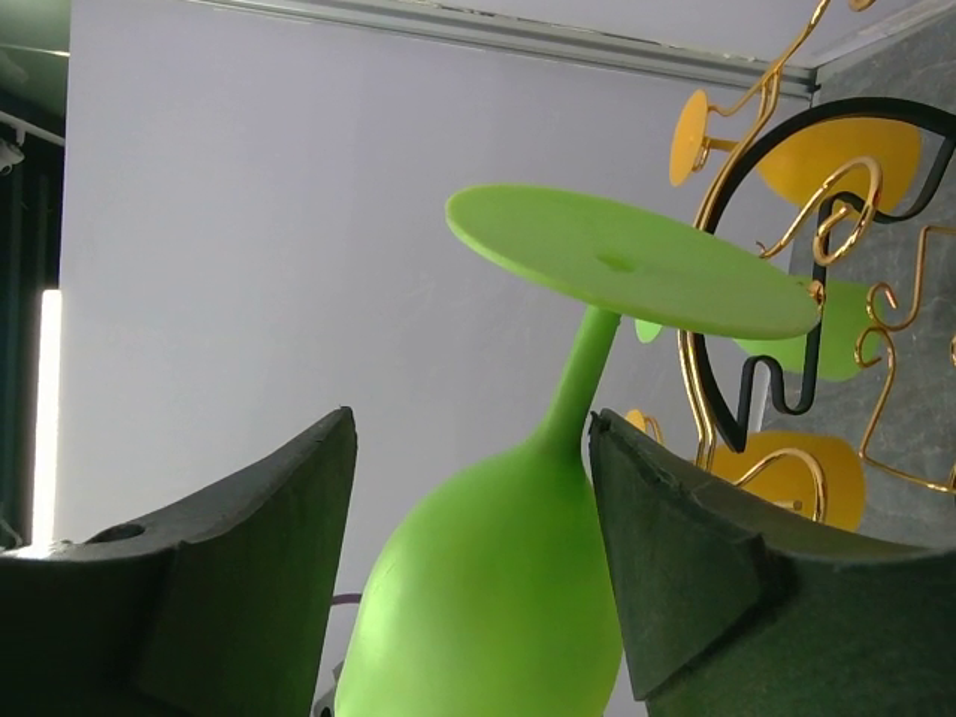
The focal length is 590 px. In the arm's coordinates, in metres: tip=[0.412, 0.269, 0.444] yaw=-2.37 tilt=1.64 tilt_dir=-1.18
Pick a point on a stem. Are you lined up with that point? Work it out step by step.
Stem: pixel (559, 432)
Going straight down, the gripper lands at: (532, 435)
Error right in the picture ≈ 0.007 m
Error up in the picture ≈ -0.007 m
Picture right, in the arm's axes = (cos(yaw), sin(yaw)) = (cos(-2.37), sin(-2.37)) = (-0.717, -0.697)
Picture up, in the arm's axes = (-sin(yaw), cos(yaw)) = (0.697, -0.717)
Move = error right × picture right + error up × picture up = 0.007 × (-0.717, -0.697) + (-0.007) × (0.697, -0.717) = (-0.010, 0.000) m
Target = tip + move = (0.412, 0.269) + (-0.010, 0.000) = (0.402, 0.269) m
Length of the move = √((-0.010)² + 0.000²) = 0.010 m
Lined up (within 0.02 m)? 0.010 < 0.02, so yes
